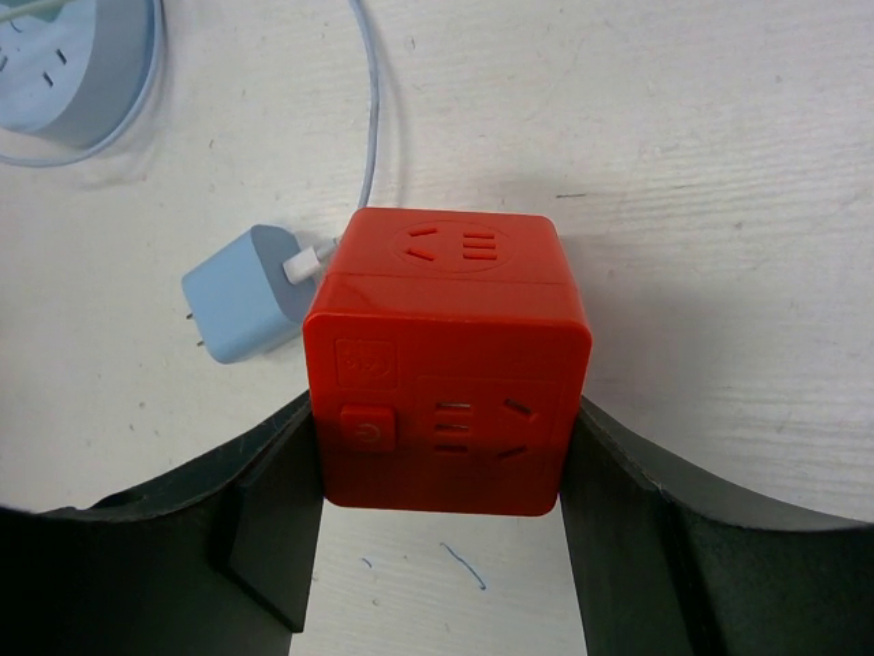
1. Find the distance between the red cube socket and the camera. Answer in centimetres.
The camera is 10.6 cm from the red cube socket.
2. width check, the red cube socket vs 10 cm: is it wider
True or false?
False
